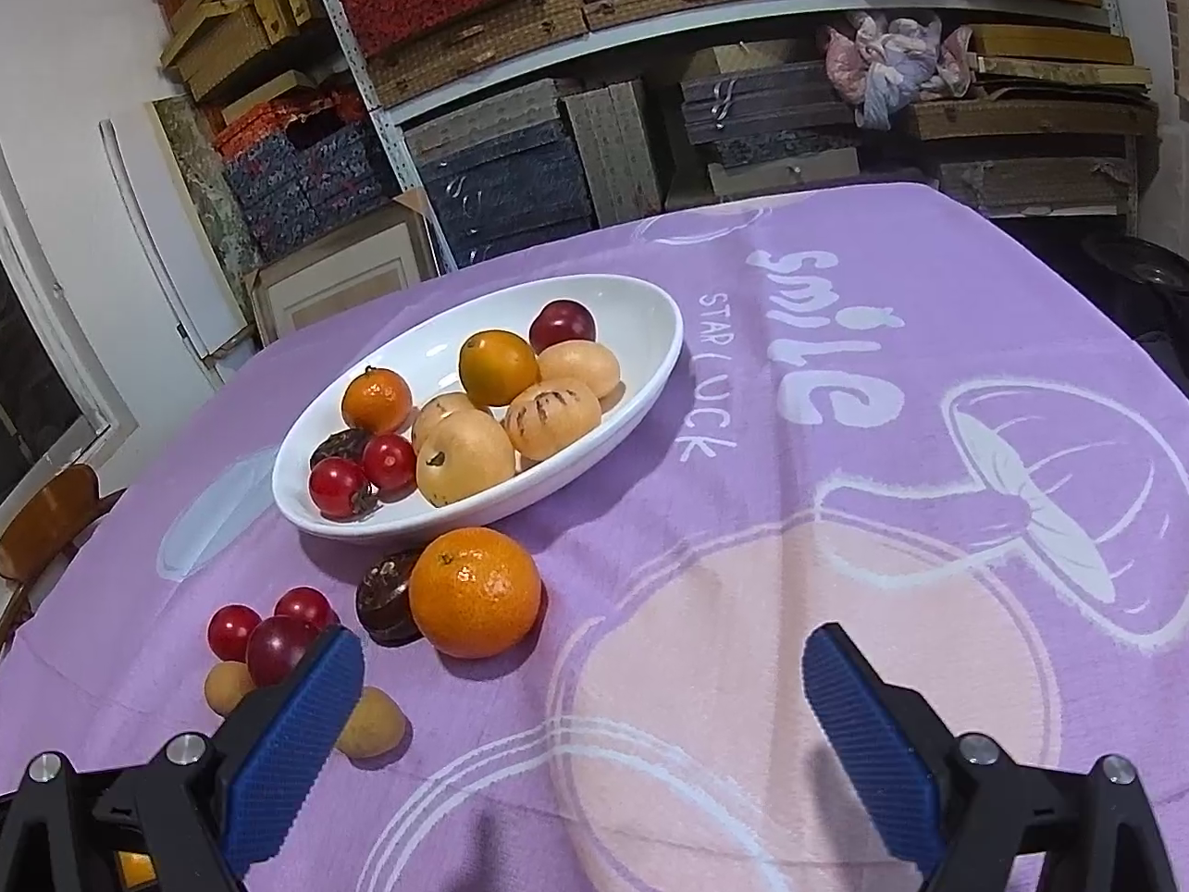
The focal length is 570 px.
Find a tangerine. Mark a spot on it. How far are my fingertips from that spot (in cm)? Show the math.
Where the fingertips would meet: pixel (586, 632), depth: about 12.9 cm
Tangerine: pixel (476, 591), depth: about 18.2 cm
Forward = object depth - fingertip depth = 18.2 - 12.9 = 5.3 cm
Right of the fingertips: about -3.6 cm
Down from the fingertips: about 0.2 cm
Straight-line distance = sqrt(forward^2 + right^2 + down^2) = sqrt(5.3^2 + (-3.6)^2 + 0.2^2) = 6.4 cm
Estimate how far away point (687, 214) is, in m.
0.576
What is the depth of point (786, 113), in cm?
99.1
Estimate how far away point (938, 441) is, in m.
0.211
